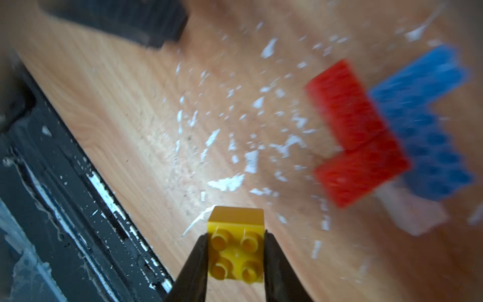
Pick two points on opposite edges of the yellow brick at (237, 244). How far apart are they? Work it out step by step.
True span ≈ 2.8 cm
Edge pixels: (209, 244), (263, 245)
Span in pixels = √((263 − 209)² + (245 − 244)²) = 54 px
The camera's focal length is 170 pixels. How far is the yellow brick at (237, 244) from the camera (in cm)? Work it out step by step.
Distance = focal length × true span ÷ span in pixels = 170 × 2.8 ÷ 54 = 8.8 cm
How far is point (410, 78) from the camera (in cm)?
14.1
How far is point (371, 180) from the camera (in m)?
0.137
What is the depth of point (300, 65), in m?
0.185
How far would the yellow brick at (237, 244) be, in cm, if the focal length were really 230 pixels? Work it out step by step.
Distance = focal length × true span ÷ span in pixels = 230 × 2.8 ÷ 54 = 11.9 cm
